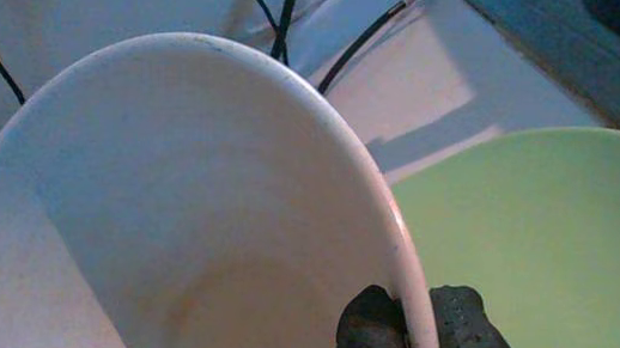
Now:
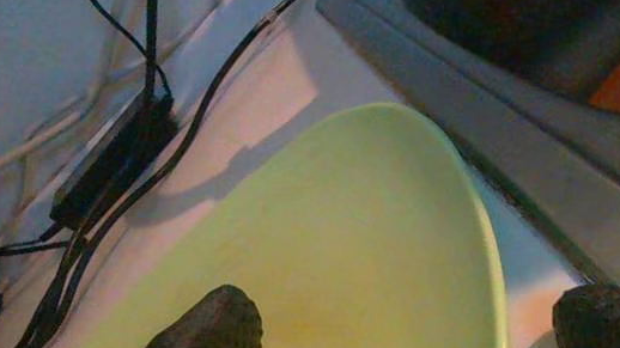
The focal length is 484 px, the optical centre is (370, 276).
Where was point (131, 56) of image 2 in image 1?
[253, 22]
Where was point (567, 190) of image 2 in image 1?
out of view
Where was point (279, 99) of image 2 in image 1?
[421, 91]
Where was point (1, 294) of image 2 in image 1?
hidden
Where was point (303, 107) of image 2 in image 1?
[455, 105]
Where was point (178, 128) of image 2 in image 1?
hidden
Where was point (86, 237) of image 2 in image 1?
hidden
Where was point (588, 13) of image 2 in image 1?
out of view
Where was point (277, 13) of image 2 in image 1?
out of view
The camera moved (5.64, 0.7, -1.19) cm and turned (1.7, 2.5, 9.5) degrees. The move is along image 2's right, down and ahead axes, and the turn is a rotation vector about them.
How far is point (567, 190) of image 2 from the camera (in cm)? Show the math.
Same point in image 1: out of view, so can't triangulate
Estimated depth ~ 12.7 cm
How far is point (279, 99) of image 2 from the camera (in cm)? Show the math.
Same point in image 1: (421, 91)
Lens distortion: small
Corrected for the turn = (421, 91) rotated by (-1.7, -2.5, -9.5) degrees = (370, 104)
Shift in x = 370 - 279 = 91 px
Pixels from centre = 370 - 370 = 0 px
Depth = (focal length * move right - pixels from centre * move ahead) / shift = (484 * 5.64 - 0 * (-1.19)) / 91 = (2729.76 - 0) / 91 = 2729.76 / 91 = 30.0 cm
